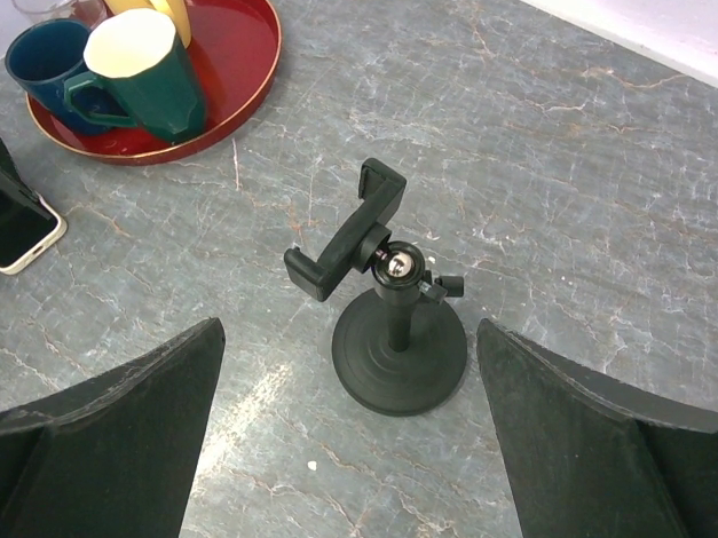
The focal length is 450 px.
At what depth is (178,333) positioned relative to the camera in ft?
1.32

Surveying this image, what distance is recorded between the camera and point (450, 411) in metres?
0.36

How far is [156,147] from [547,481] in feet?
1.64

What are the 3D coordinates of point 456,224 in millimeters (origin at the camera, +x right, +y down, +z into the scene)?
(93, -42, 427)

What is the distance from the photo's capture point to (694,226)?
1.345 feet

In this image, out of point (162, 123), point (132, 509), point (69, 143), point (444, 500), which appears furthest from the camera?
point (69, 143)

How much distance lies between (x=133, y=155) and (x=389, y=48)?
0.32 meters

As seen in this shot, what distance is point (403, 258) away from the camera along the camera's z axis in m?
0.23

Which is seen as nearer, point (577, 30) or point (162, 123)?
point (162, 123)

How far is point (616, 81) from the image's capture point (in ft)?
1.59

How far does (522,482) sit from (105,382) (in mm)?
100

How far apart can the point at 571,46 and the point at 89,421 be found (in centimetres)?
59.3

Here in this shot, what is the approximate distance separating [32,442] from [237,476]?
1.063ft

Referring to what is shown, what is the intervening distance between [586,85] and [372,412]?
0.41 metres

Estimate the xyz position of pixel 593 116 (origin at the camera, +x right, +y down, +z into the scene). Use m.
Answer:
(0.247, -0.161, 0.468)

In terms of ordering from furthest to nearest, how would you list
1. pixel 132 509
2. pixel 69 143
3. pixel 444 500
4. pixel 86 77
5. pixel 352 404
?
pixel 69 143
pixel 86 77
pixel 352 404
pixel 444 500
pixel 132 509

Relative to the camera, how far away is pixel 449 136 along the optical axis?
1.538 feet

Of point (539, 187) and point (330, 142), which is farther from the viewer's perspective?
point (330, 142)

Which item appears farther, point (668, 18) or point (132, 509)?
point (668, 18)

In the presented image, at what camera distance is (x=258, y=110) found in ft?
1.65

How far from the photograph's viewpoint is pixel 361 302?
390mm

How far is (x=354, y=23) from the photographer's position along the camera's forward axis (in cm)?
54.9

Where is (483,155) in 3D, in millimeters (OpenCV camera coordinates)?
(127, -116, 457)
